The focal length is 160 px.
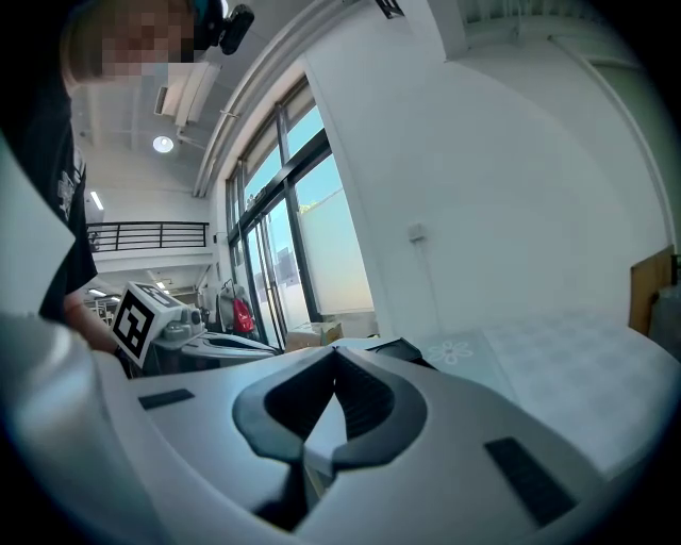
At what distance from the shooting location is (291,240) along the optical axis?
1978 millimetres

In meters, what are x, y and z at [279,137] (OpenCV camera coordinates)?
(-0.929, -2.026, 1.955)

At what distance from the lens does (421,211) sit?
32.03 inches

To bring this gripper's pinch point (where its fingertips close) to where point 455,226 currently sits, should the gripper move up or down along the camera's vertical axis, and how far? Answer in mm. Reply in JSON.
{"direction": "up", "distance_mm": 284}

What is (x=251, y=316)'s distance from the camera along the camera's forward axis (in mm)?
2546

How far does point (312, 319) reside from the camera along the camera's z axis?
1812 millimetres

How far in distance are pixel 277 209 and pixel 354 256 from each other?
146.3 centimetres

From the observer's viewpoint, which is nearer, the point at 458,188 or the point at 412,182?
the point at 458,188

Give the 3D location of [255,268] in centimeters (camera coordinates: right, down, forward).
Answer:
(-145.2, -3.3, 258.5)

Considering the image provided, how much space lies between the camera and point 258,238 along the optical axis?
7.872ft

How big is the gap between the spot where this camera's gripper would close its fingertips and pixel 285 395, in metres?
0.050

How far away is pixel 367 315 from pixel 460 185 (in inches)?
52.67

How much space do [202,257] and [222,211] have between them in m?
1.340

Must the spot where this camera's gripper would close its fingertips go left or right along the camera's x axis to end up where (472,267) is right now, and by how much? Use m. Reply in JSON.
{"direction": "right", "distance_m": 0.678}

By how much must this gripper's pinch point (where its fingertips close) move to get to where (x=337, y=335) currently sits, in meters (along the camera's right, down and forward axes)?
(-0.014, 0.502, 1.206)

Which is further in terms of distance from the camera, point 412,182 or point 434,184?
point 412,182

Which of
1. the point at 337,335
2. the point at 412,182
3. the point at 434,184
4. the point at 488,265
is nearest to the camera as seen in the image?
the point at 488,265

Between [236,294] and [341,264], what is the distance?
2.054 m

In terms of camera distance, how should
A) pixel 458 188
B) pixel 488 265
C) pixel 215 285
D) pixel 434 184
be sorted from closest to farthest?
pixel 488 265, pixel 458 188, pixel 434 184, pixel 215 285

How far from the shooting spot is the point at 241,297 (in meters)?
2.530

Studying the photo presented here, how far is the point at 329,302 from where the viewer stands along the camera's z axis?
1.726 meters

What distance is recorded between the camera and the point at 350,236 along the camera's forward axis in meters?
1.475

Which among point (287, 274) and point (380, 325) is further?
point (287, 274)

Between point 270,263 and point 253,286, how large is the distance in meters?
0.787

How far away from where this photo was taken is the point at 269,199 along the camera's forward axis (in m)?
2.150

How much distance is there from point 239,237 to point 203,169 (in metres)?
2.312

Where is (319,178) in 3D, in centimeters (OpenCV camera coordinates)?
(-23.3, -104.7, 166.9)
